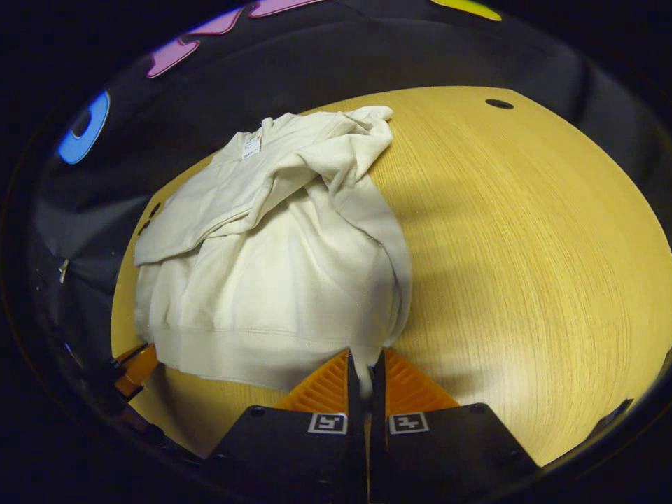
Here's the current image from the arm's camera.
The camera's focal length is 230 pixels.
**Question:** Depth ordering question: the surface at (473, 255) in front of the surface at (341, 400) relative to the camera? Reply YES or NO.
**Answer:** NO

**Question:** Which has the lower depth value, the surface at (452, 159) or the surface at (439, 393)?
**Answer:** The surface at (439, 393) is the nearer one.

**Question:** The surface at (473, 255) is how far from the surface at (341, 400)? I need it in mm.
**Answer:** ~149 mm

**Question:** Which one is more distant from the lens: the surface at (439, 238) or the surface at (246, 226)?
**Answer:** The more distant is the surface at (246, 226).

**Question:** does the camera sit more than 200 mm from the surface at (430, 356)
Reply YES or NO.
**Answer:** NO

